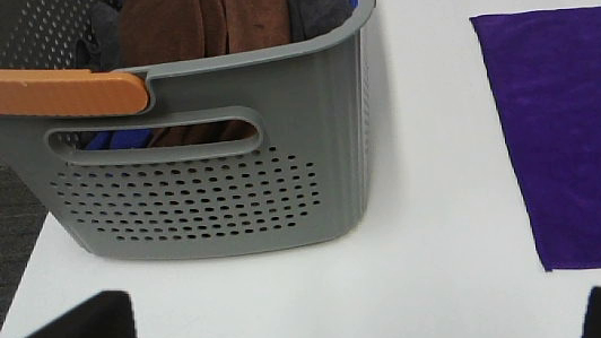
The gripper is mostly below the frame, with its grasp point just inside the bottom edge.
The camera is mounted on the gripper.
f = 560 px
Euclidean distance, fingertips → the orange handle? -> 9.1 inches.
